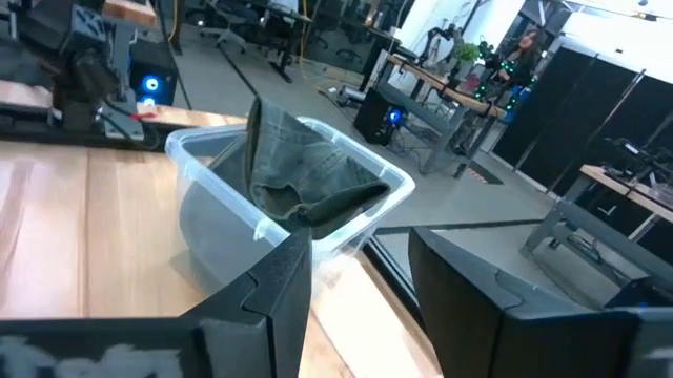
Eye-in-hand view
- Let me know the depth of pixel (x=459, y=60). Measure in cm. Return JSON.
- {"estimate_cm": 336.2}
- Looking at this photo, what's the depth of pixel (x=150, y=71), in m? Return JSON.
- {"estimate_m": 1.877}
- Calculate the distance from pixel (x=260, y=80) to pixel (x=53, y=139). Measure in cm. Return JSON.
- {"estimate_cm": 387.1}
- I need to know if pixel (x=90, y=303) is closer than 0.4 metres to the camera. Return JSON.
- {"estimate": true}
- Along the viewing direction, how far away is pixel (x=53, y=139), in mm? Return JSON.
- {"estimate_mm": 463}
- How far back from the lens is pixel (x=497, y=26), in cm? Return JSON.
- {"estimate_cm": 415.9}
